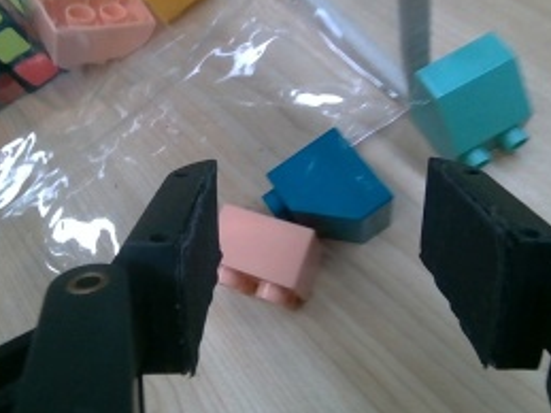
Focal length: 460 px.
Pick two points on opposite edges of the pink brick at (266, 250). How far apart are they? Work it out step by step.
Physical size ≈ 2.7 cm
Edge pixels: (253, 295), (276, 219)
Apparent size = √((276 − 253)² + (295 − 219)²) = 79 px
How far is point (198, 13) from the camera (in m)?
0.229
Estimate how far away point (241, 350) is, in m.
0.163
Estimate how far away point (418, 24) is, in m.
0.149
